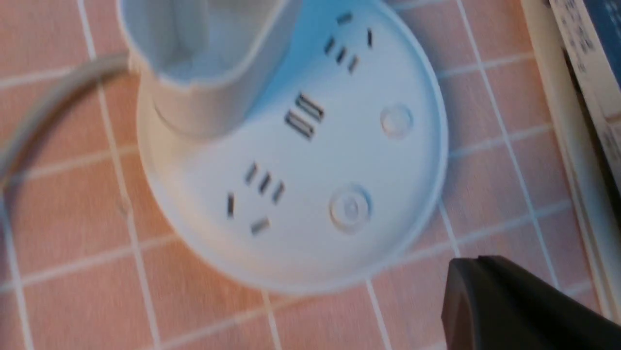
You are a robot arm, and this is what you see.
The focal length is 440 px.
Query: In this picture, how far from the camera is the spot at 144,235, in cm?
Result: 21.4 cm, roughly.
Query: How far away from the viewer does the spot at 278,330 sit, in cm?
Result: It's 22.4 cm away.
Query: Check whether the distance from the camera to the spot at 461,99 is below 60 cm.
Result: Yes
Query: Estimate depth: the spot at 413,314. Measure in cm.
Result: Around 24.0 cm.
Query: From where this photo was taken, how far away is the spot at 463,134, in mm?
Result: I'd estimate 261 mm.
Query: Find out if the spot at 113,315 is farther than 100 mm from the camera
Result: Yes
